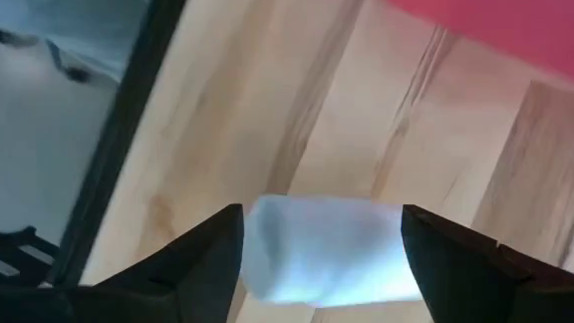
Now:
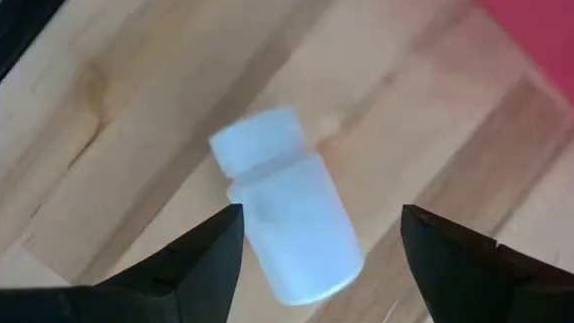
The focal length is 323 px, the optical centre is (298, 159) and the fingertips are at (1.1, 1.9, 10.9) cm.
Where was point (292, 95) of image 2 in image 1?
[321, 175]
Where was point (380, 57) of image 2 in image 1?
[386, 113]
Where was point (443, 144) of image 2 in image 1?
[477, 170]
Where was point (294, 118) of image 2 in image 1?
[330, 193]
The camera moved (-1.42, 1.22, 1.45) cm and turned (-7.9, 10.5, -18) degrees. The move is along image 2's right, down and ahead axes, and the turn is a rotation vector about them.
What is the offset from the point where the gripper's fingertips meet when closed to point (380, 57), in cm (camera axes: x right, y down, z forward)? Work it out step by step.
Match in image 1: (386, 113)
Lens distortion: small
Without the rotation = (386, 113) rotated by (7.9, -10.5, 18) degrees = (344, 90)
Shift in x = 344 − 380 = -36 px
Pixels from centre = 344 − 298 = 46 px
Depth = (focal length × move right − pixels from centre × move ahead) ÷ shift = (323 × (-1.42) − 46 × 1.45) ÷ (-36) = (-458.66 − 66.7) ÷ (-36) = -525.36 ÷ (-36) = 14.6 cm
Right of the camera = (x − centre x) × depth ÷ focal length = (380 − 298) × 14.6 ÷ 323 = 3.7 cm
Down from the camera = (y − centre y) × depth ÷ focal length = (57 − 159) × 14.6 ÷ 323 = -4.6 cm
From the fingertips = (right, down, depth) − fingertips = (3.7, -4.6, 14.6) − (1.1, 1.9, 10.9) = (2.6, -6.5, 3.7) cm
Between the fingers? no
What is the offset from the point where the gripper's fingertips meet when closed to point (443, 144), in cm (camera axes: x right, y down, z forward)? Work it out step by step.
Match in image 1: (477, 170)
Lens distortion: small
Without the rotation = (477, 170) rotated by (7.9, -10.5, 18) degrees = (402, 169)
Shift in x = 402 − 443 = -41 px
Pixels from centre = 402 − 298 = 104 px
Depth = (focal length × move right − pixels from centre × move ahead) ÷ shift = (323 × (-1.42) − 104 × 1.45) ÷ (-41) = (-458.66 − 150.8) ÷ (-41) = -609.46 ÷ (-41) = 14.9 cm
Right of the camera = (x − centre x) × depth ÷ focal length = (443 − 298) × 14.9 ÷ 323 = 6.7 cm
Down from the camera = (y − centre y) × depth ÷ focal length = (144 − 159) × 14.9 ÷ 323 = -0.7 cm
From the fingertips = (right, down, depth) − fingertips = (6.7, -0.7, 14.9) − (1.1, 1.9, 10.9) = (5.6, -2.6, 4.0) cm
Between the fingers? no
